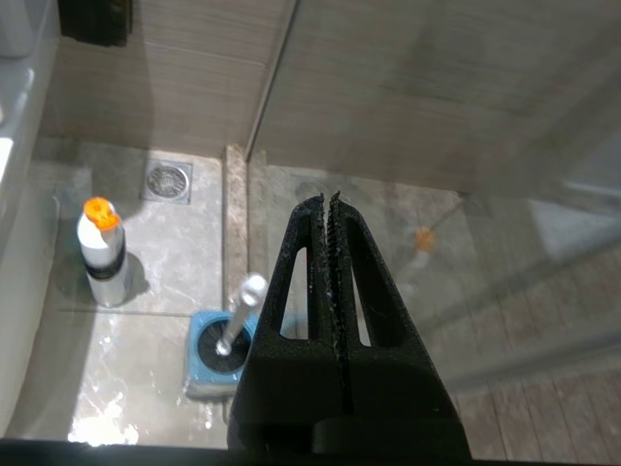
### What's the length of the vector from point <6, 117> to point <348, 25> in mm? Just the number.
500

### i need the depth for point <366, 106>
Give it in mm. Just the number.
834

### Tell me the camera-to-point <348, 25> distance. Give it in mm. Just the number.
673

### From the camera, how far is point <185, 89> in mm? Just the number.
774

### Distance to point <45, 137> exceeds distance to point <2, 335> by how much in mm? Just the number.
287

